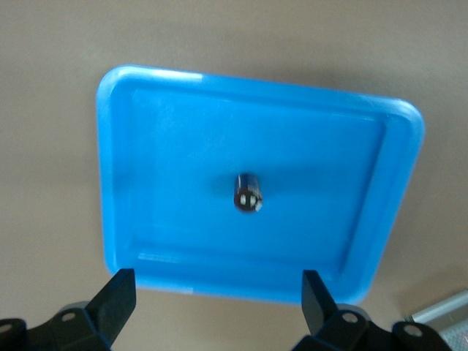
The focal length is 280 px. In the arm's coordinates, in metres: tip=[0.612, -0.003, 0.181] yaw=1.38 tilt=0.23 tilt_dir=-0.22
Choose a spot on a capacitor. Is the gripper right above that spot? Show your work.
Capacitor: pixel (247, 194)
Where the gripper would land: (228, 182)
Error right in the image ≈ 0.022 m
Error up in the image ≈ 0.003 m
Image right, in the arm's axes = (cos(yaw), sin(yaw)) = (cos(1.38), sin(1.38)) = (0.190, 0.982)
Image up, in the arm's axes = (-sin(yaw), cos(yaw)) = (-0.982, 0.190)
Move = error right × image right + error up × image up = 0.022 × (0.190, 0.982) + 0.003 × (-0.982, 0.190) = (0.001, 0.022) m
Target = tip + move = (0.612, -0.003) + (0.001, 0.022) = (0.613, 0.019) m
Length of the move = √(0.001² + 0.022²) = 0.022 m
Lined up (within 0.02 m)? 0.022 ≥ 0.02, so no
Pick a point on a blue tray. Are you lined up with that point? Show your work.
Blue tray: pixel (330, 155)
Where the gripper would land: (228, 182)
Error right in the image ≈ 0.119 m
Error up in the image ≈ 0.031 m
Image right, in the arm's axes = (cos(yaw), sin(yaw)) = (cos(1.38), sin(1.38)) = (0.190, 0.982)
Image up, in the arm's axes = (-sin(yaw), cos(yaw)) = (-0.982, 0.190)
Move = error right × image right + error up × image up = 0.119 × (0.190, 0.982) + 0.031 × (-0.982, 0.190) = (-0.008, 0.123) m
Target = tip + move = (0.612, -0.003) + (-0.008, 0.123) = (0.604, 0.120) m
Length of the move = √((-0.008)² + 0.123²) = 0.123 m
Lined up (within 0.02 m)? 0.123 ≥ 0.02, so no
